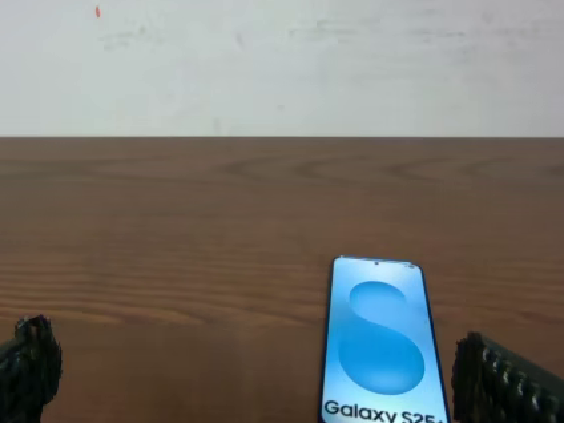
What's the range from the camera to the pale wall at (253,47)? approx. 21.7 inches
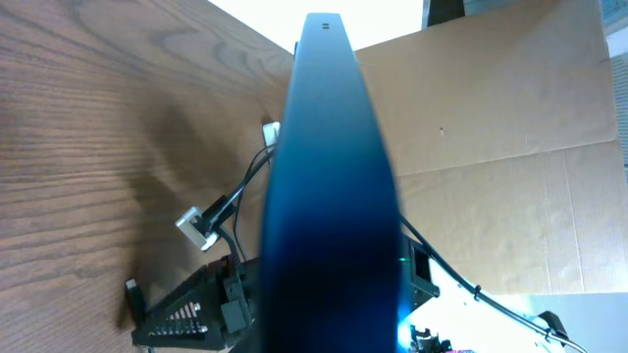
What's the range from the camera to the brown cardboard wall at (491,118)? approx. 34.9 inches
